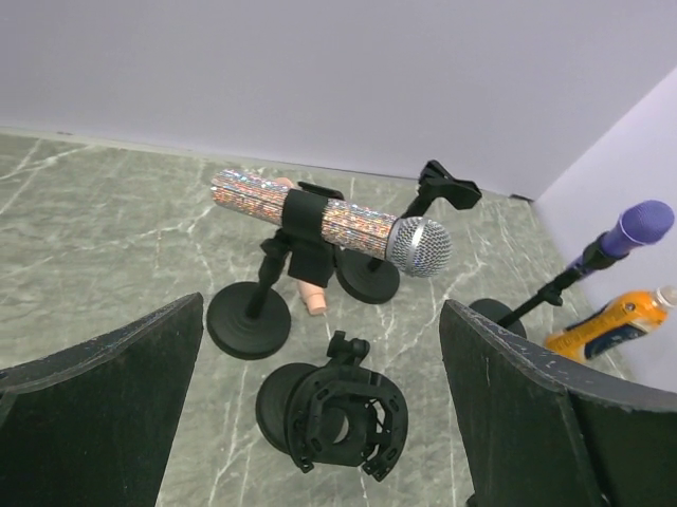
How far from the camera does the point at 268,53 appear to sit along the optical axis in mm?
594

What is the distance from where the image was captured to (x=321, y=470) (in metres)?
0.47

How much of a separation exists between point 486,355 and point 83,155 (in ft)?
2.22

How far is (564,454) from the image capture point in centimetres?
6.4

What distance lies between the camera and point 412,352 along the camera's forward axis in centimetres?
61.5

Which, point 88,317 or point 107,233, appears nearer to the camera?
point 88,317

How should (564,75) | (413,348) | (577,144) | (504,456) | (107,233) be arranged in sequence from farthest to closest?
(577,144), (564,75), (413,348), (107,233), (504,456)

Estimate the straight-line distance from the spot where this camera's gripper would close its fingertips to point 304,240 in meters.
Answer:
0.23

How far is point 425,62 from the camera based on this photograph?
66.1cm

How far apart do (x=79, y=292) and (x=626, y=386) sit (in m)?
0.55

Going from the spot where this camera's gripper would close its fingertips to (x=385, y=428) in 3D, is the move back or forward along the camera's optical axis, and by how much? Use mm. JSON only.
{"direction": "forward", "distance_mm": 203}

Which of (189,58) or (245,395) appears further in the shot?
(189,58)

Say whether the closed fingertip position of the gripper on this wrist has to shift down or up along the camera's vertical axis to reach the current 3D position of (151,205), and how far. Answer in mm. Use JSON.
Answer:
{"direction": "up", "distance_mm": 92}

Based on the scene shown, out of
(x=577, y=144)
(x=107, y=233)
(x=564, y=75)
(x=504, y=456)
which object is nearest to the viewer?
(x=504, y=456)

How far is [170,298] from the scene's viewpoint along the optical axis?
52.8 centimetres

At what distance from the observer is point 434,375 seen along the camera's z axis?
1.985 ft

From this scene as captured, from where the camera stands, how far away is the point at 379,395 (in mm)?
343

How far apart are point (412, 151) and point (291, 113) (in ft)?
0.87

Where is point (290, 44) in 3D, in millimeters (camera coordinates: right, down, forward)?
(-67, -304, 591)

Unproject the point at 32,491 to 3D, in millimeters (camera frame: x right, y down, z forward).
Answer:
(-53, 41, 72)

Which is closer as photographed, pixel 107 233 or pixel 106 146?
pixel 107 233

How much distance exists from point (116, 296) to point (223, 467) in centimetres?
24.0

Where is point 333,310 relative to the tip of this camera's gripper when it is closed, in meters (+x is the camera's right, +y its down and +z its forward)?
(0.001, 0.061, 0.460)

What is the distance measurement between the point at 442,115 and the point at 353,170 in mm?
198

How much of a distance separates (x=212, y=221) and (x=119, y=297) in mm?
177

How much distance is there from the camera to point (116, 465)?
3.70 inches

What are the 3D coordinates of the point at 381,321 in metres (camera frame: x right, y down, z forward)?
(0.067, 0.099, 0.627)
